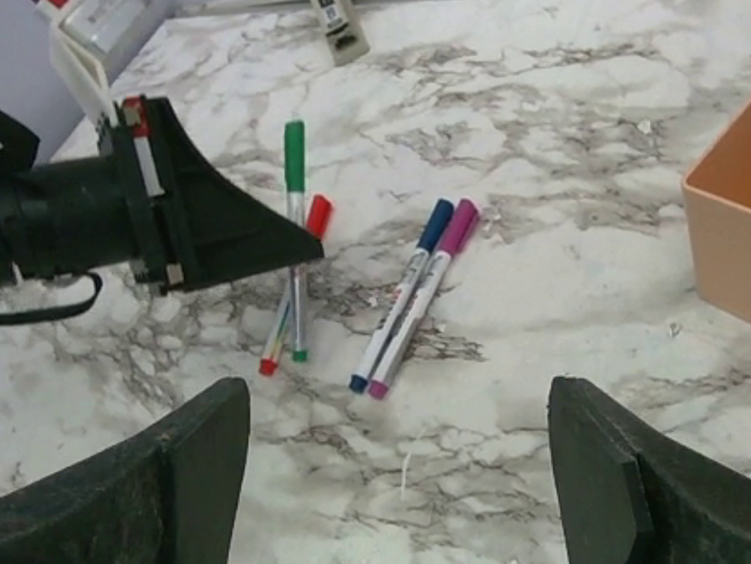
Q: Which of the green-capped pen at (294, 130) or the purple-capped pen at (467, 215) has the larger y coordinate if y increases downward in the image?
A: the purple-capped pen
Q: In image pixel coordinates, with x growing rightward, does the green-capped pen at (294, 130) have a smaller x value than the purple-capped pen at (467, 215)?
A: yes
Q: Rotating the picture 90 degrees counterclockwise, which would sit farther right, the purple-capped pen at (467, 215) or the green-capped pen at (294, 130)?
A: the purple-capped pen
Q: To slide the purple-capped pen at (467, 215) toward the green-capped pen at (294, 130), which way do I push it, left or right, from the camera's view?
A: left
